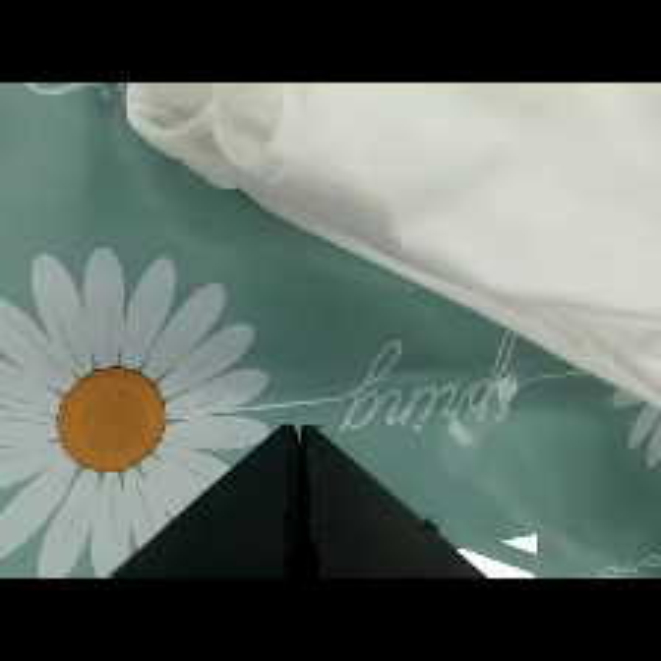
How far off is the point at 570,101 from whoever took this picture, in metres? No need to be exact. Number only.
0.34
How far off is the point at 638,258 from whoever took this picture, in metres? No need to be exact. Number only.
0.37
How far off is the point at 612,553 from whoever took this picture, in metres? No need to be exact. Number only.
0.38
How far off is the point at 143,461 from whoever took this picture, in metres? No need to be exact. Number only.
0.26
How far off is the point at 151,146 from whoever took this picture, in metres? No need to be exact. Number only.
0.25
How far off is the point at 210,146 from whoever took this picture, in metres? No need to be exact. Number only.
0.26
